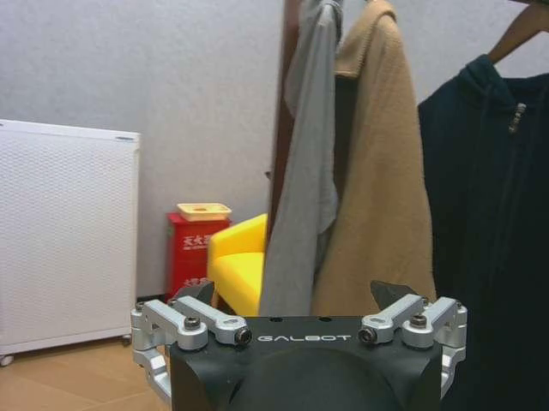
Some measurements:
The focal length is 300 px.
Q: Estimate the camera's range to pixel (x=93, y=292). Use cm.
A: 120.0 centimetres
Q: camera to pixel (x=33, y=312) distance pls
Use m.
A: 1.126 metres
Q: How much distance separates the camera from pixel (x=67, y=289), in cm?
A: 115.8 centimetres
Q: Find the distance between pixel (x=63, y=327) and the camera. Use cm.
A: 118.3 centimetres
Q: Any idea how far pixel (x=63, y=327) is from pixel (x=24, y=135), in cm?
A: 74.2 centimetres
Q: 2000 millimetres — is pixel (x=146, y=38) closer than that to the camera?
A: yes
